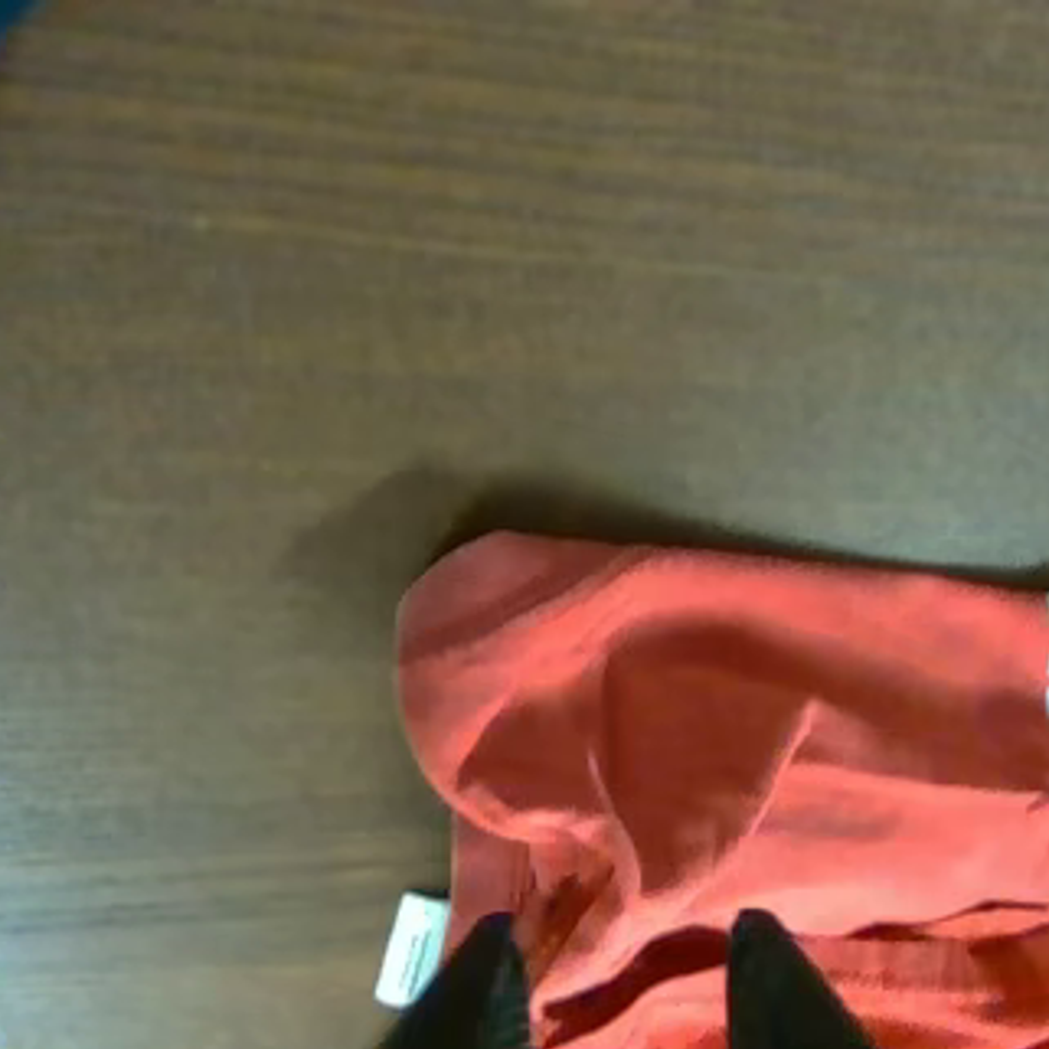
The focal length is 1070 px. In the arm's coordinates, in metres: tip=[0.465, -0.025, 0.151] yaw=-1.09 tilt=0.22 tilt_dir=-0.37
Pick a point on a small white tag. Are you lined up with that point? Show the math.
Small white tag: at (419, 916)
Going straight down, the gripper lands at: (523, 542)
Offset right in the picture ≈ -0.027 m
Offset up in the picture ≈ -0.102 m
Picture right, in the arm's axes = (cos(yaw), sin(yaw)) = (cos(-1.09), sin(-1.09)) = (0.462, -0.887)
Picture up, in the arm's axes = (-sin(yaw), cos(yaw)) = (0.887, 0.462)
Move = offset right × picture right + offset up × picture up = -0.027 × (0.462, -0.887) + (-0.102) × (0.887, 0.462) = (-0.103, -0.023) m
Goal = tip + move = (0.465, -0.025) + (-0.103, -0.023) = (0.362, -0.048) m
Length of the move = √((-0.103)² + (-0.023)²) = 0.106 m
Lined up (within 0.02 m)? 0.106 ≥ 0.02, so no
